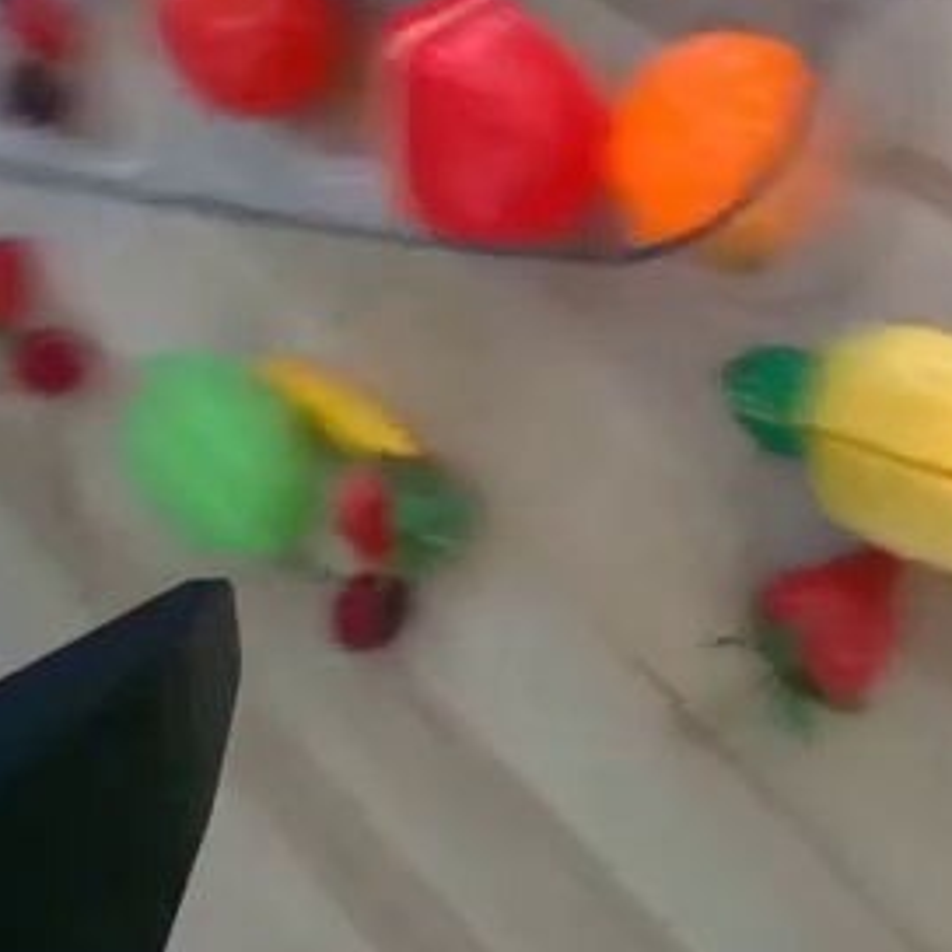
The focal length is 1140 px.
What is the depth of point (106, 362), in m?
0.382
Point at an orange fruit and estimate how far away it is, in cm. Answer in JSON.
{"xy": [708, 117], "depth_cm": 25.0}
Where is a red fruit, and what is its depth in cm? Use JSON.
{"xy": [243, 1], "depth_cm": 31.0}
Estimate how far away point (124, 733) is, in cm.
8.0
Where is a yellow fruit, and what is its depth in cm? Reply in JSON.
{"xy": [943, 414], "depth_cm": 21.9}
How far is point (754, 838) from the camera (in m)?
0.273
